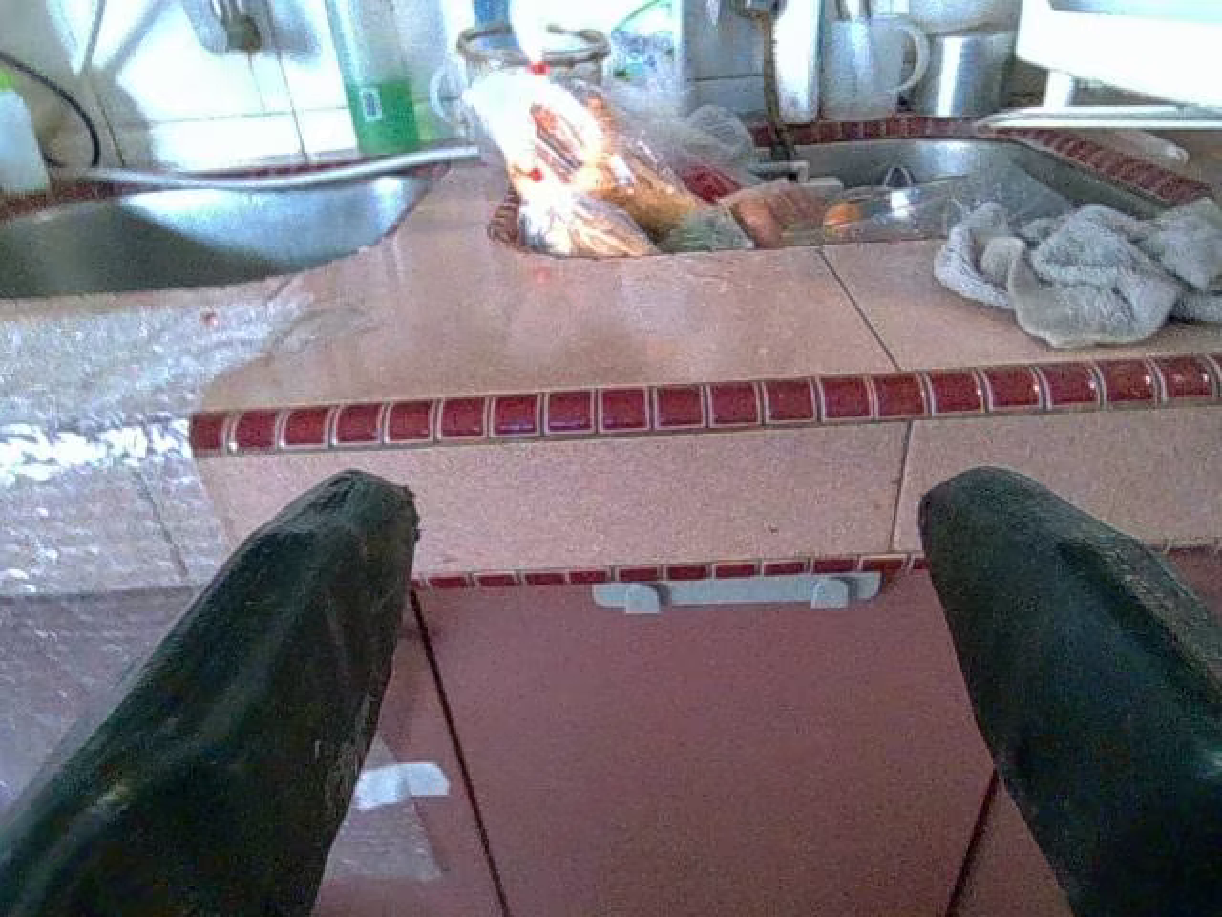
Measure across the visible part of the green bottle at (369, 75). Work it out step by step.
Real span ~ 5.8 cm
Edge pixels: (344, 81), (407, 67)
Span in pixels = sqrt((407 - 344)**2 + (81 - 67)**2) = 65 px
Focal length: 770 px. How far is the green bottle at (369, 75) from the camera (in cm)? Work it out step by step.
Distance = focal length * real span / span in pixels = 770 * 5.8 / 65 = 68.7 cm
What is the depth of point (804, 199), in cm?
51.7
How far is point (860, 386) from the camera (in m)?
0.266
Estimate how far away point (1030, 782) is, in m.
0.076
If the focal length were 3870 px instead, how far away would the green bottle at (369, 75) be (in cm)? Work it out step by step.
Distance = focal length * real span / span in pixels = 3870 * 5.8 / 65 = 345.3 cm
